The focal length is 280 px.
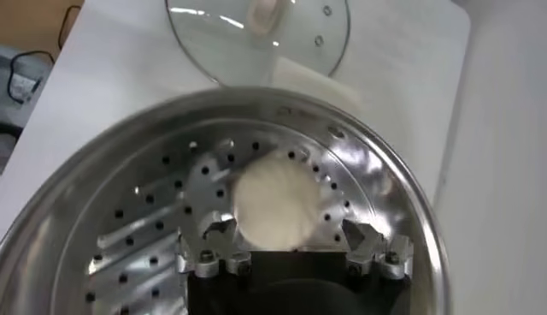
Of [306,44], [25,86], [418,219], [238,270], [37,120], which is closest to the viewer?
[238,270]

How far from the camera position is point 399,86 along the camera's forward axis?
1.562ft

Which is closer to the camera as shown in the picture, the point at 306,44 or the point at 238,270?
the point at 238,270

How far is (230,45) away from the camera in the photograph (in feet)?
1.318

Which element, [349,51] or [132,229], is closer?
[132,229]

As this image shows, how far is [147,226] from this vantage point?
24.9 cm

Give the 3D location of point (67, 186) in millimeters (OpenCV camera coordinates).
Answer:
(-146, 19, 193)

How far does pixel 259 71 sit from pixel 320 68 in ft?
0.310

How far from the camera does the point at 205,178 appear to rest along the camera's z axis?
0.854 ft

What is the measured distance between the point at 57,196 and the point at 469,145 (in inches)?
21.57

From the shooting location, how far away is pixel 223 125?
25.9 cm

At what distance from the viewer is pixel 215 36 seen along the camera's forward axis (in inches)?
15.64

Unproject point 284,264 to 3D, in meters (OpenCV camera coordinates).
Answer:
(0.004, 0.058, 0.155)

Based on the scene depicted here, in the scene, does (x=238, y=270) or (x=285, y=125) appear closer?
(x=238, y=270)

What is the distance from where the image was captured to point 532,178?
0.363 meters

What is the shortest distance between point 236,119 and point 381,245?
16.2 cm

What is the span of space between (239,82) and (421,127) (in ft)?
1.050

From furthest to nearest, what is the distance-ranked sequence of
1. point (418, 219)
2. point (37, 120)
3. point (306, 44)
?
point (306, 44)
point (37, 120)
point (418, 219)

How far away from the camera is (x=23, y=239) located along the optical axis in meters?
0.183

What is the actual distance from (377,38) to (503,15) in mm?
235

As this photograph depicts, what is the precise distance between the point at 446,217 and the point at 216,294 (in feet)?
1.479

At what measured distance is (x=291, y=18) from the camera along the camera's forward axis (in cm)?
42.3

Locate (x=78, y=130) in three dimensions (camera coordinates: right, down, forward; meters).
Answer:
(-0.247, -0.035, 0.346)
